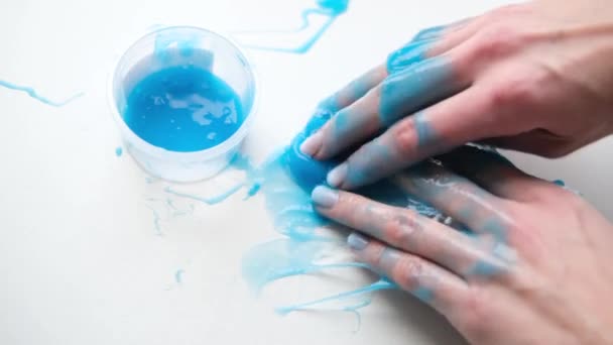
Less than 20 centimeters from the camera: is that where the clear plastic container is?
no

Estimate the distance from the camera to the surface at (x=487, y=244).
41.2 centimeters

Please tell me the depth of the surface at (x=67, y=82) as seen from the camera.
46.0 centimeters

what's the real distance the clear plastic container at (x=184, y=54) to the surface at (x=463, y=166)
14.1 centimeters

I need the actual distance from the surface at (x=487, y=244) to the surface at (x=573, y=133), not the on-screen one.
6.2 centimeters

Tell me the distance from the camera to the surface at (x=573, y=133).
42.0 centimeters

